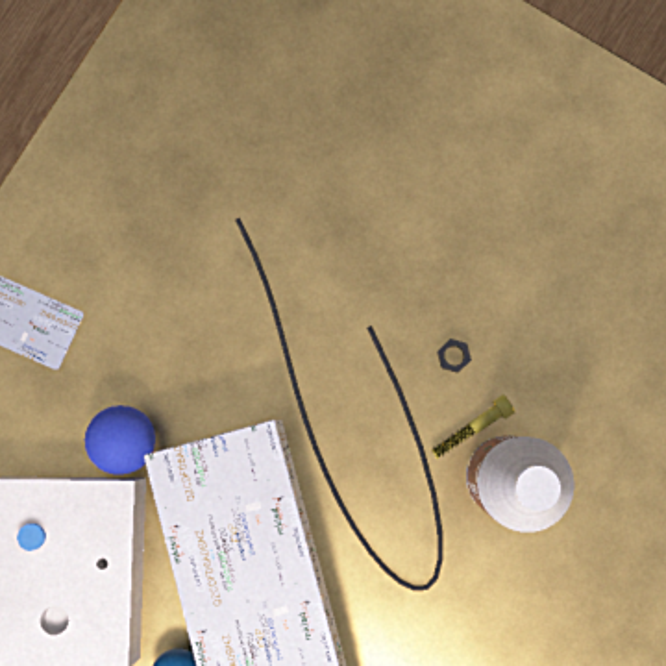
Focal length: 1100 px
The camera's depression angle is 84 deg.
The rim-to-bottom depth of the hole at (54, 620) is 0.014 metres.
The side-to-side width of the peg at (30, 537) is 0.021 metres.
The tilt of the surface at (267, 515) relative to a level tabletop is 0 deg.
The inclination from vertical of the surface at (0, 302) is 90 deg.
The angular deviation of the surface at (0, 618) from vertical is 90 deg.
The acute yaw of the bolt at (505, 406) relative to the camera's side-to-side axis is 34 deg.
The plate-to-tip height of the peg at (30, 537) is 0.007 metres.
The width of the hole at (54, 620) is 0.023 metres.
